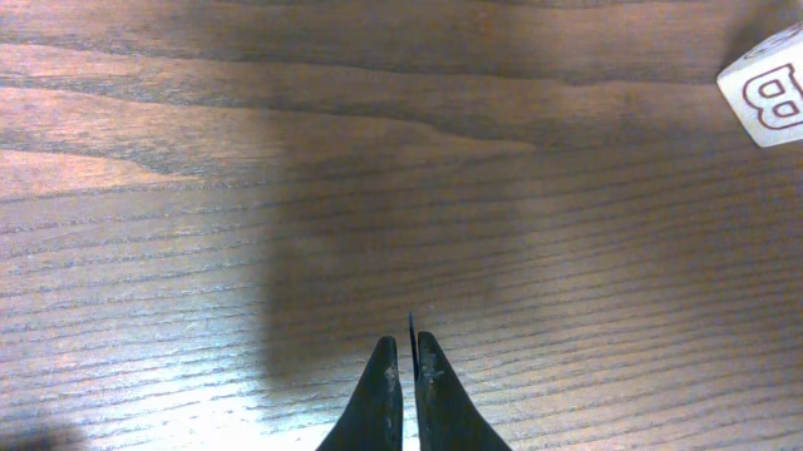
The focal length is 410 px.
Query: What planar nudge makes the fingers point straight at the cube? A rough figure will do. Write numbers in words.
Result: One hundred fourteen millimetres right and fifty-nine millimetres up
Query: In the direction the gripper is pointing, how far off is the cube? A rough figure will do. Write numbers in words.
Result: Sixty-three millimetres
